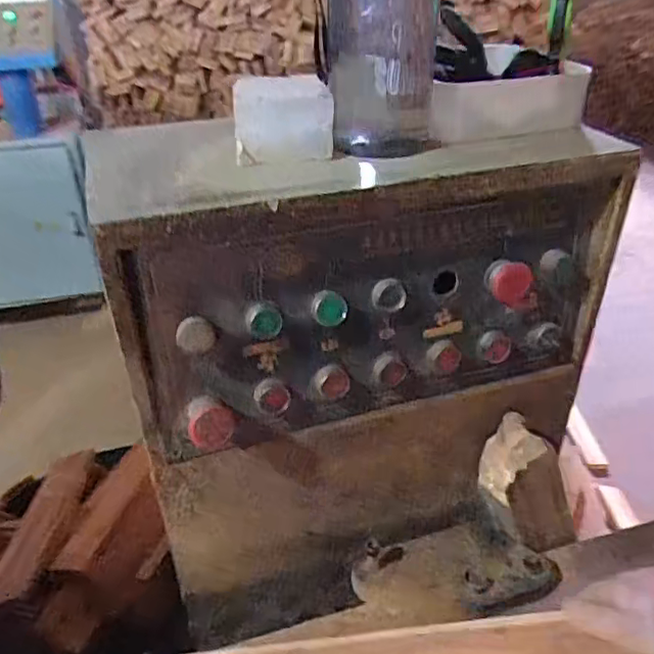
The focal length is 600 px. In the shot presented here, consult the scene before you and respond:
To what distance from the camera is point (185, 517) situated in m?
0.556

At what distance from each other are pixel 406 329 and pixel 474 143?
6.81 inches

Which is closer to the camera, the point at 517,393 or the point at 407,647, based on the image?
the point at 407,647

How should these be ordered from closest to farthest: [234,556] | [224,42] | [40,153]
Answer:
[234,556] < [224,42] < [40,153]

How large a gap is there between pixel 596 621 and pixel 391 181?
421 millimetres

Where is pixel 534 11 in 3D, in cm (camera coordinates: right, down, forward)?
(60.3, -91.5, 174.7)

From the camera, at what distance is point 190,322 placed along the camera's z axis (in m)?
0.459

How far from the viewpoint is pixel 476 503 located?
686mm

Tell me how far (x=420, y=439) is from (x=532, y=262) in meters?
0.210

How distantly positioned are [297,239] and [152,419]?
7.33 inches

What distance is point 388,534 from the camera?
673 mm

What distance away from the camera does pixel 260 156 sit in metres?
0.485

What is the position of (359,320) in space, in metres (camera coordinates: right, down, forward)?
(0.028, -0.006, 0.523)

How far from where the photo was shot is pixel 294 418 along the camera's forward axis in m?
0.540

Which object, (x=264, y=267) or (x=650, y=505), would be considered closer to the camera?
(x=264, y=267)

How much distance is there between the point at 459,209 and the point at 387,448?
25.2cm

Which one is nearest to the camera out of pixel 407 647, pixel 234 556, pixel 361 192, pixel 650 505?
pixel 361 192

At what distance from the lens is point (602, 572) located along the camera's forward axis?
24.83 inches

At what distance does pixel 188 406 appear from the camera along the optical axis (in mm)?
502

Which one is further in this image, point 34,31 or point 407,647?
point 34,31

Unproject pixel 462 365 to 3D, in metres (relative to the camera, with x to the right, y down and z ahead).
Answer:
(0.130, 0.037, 0.579)

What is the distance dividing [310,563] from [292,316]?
1.021 feet

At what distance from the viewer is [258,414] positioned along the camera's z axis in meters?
0.524
